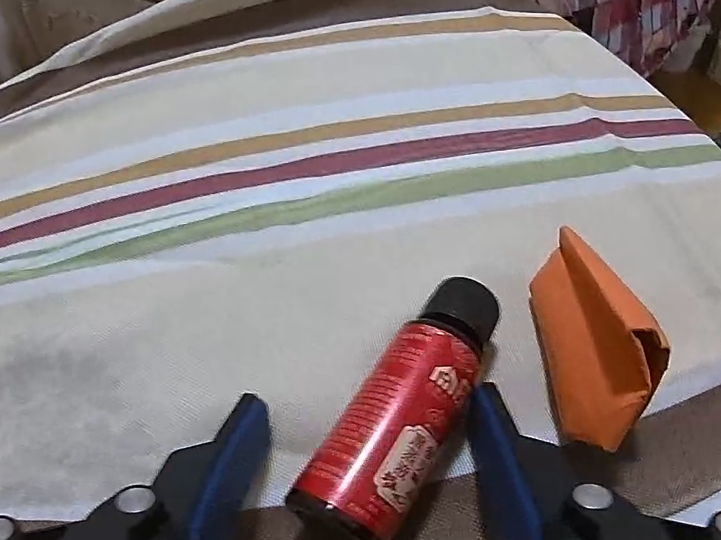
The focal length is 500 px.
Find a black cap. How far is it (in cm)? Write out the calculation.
Pixel: (462, 307)
Edges: (434, 291), (495, 326)
Span in pixels = √((495 - 434)² + (326 - 291)²) = 70 px
Real span ≈ 1.8 cm
Distance from the camera = focal length × real span / span in pixels = 500 × 1.8 / 70 = 12.9 cm
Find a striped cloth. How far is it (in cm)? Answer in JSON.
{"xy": [164, 252], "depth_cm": 16.3}
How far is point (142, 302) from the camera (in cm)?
15.0
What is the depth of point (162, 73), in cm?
23.9
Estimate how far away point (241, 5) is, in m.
0.261
